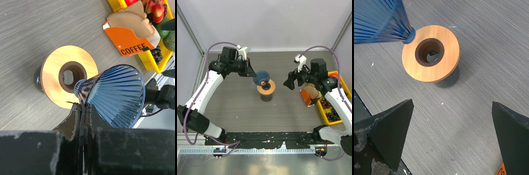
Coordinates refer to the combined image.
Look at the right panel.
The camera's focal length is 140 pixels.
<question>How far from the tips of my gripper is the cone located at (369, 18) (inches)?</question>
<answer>5.8</answer>
